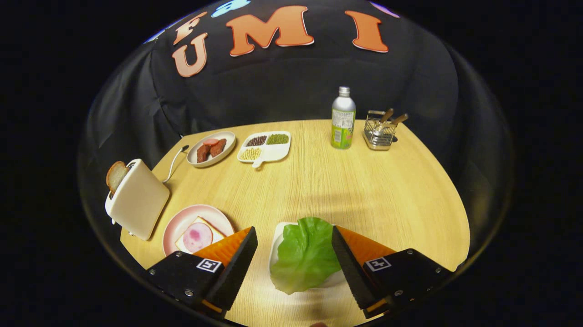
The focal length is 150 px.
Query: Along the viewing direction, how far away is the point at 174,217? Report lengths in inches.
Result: About 9.4 inches.
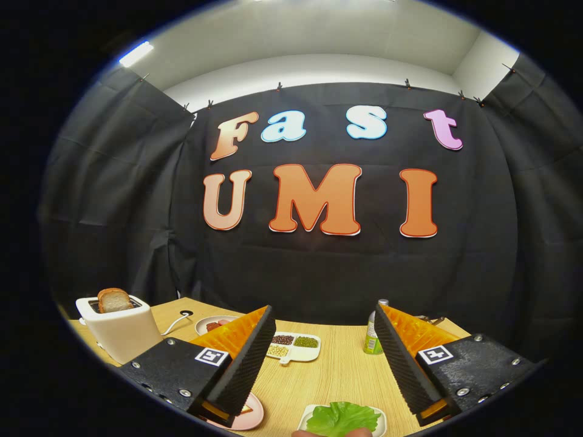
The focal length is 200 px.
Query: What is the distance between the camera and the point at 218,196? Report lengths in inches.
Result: About 40.6 inches.
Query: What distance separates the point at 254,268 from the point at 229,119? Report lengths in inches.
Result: About 43.2 inches.
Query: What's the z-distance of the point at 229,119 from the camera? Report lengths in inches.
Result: About 45.8 inches.
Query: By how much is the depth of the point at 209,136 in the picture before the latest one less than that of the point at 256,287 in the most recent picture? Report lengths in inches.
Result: 12.7 inches.
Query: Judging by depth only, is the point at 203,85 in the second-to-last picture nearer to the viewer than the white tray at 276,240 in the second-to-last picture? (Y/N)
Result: N.
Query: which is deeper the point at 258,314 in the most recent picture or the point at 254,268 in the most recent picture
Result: The point at 254,268 in the most recent picture.
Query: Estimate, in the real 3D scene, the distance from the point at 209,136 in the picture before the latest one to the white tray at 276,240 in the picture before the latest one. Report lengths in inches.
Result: About 21.8 inches.
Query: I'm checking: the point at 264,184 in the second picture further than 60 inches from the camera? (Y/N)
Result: N.
